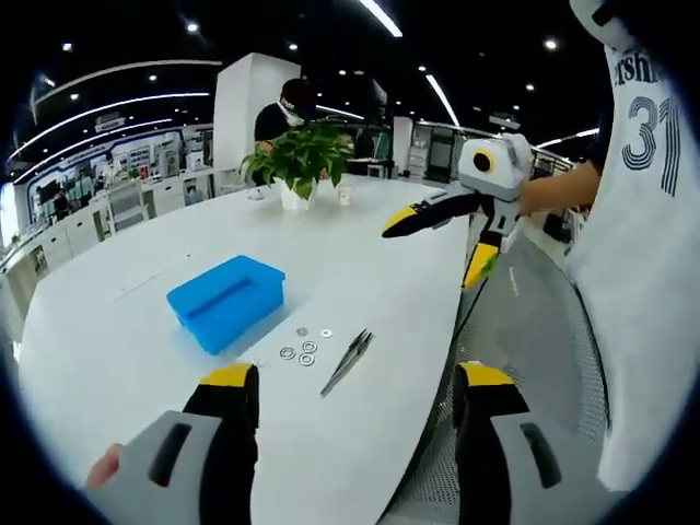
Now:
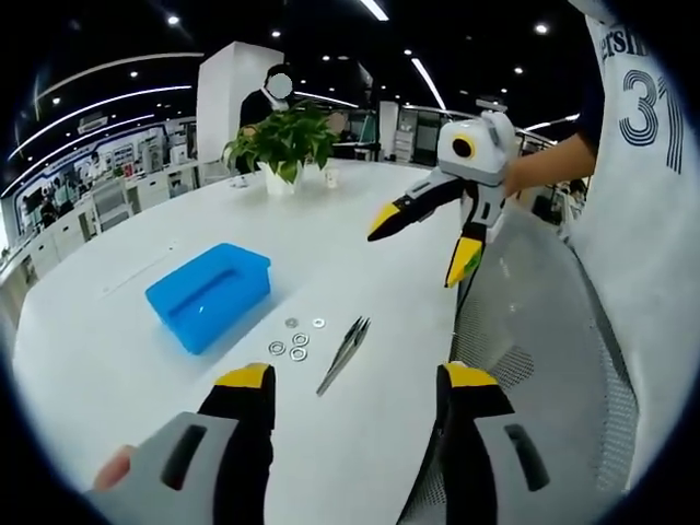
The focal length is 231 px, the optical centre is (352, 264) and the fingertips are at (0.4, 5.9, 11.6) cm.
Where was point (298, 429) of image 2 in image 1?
[299, 429]
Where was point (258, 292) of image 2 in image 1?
[272, 302]
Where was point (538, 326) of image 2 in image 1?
[532, 345]
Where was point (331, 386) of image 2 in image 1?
[333, 390]
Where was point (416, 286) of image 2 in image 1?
[420, 302]
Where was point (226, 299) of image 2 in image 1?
[243, 306]
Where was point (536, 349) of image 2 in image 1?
[528, 367]
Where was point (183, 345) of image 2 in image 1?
[201, 345]
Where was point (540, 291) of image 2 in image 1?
[537, 312]
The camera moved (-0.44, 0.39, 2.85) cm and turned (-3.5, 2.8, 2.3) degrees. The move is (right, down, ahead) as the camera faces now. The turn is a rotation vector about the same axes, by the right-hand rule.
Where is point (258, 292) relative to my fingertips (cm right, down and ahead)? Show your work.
Same point in image 1: (272, 302)
Lens distortion: small
Corrected for the turn = (272, 302) rotated by (3.5, -2.8, -2.3) degrees = (261, 292)
Disparity in x = 261 - 258 = 3 px, too small to triangulate
Depth by eye ≈ 30.2 cm
Right of the camera ≈ -13.1 cm
Down from the camera ≈ 4.0 cm
Offset = (right, down, depth) - fingertips = (-13.1, 4.0, 30.2) - (0.4, 5.9, 11.6) = (-13.5, -1.9, 18.6) cm
If I closed now, would that point be between the fingertips? no
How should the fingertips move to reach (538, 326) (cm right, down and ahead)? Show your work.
Same point in image 1: (532, 345)
Lens distortion: too large to triangulate
Depth by eye ≈ 19.0 cm
Right of the camera ≈ 21.0 cm
Down from the camera ≈ 7.0 cm
Offset = (right, down, depth) - fingertips = (21.0, 7.0, 19.0) - (0.4, 5.9, 11.6) = (20.6, 1.1, 7.4) cm
If I closed now, would that point be between the fingertips? no
